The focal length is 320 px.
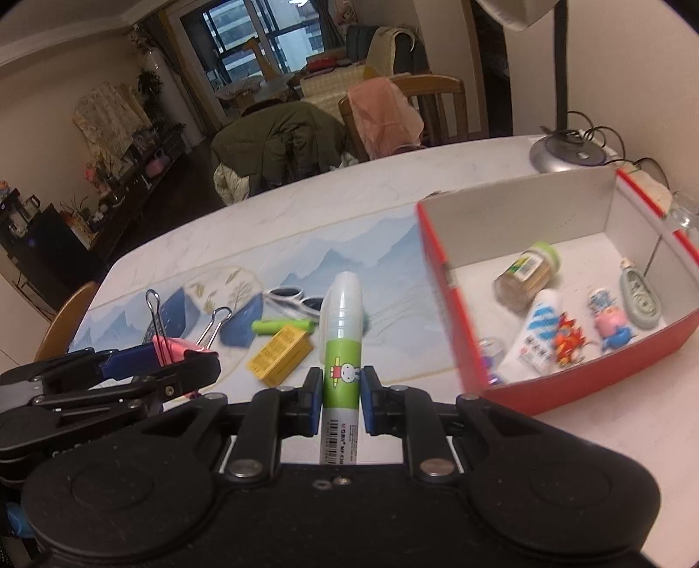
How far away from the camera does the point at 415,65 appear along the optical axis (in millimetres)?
1608

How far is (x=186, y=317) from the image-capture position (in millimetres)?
488

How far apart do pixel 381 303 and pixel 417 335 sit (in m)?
0.066

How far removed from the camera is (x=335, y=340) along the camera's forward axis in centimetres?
14.8

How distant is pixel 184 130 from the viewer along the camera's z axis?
3824 mm

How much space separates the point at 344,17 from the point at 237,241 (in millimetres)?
4472

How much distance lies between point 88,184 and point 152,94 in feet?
6.126

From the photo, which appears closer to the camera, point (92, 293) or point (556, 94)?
point (556, 94)

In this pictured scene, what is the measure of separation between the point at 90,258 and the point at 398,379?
2743mm

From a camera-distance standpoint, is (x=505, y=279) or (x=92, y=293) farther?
(x=92, y=293)

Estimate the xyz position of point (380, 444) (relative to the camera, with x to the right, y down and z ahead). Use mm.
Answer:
(35, 137, 285)

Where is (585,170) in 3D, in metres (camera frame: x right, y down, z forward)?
(0.284, -0.150, 0.283)

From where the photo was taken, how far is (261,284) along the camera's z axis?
0.481m

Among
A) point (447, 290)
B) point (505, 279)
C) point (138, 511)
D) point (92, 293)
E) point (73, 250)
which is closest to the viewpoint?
point (138, 511)

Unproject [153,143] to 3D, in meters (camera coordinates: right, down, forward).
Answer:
(-2.447, -1.993, 3.348)

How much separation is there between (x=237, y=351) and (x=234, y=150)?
1061 mm

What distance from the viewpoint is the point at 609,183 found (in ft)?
0.949

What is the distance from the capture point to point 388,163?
605 mm

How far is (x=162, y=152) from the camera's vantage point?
3.346m

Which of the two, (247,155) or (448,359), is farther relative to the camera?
(247,155)

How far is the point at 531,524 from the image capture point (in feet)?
0.121

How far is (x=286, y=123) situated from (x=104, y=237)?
225.1 cm

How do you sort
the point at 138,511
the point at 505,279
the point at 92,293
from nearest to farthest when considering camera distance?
the point at 138,511
the point at 505,279
the point at 92,293
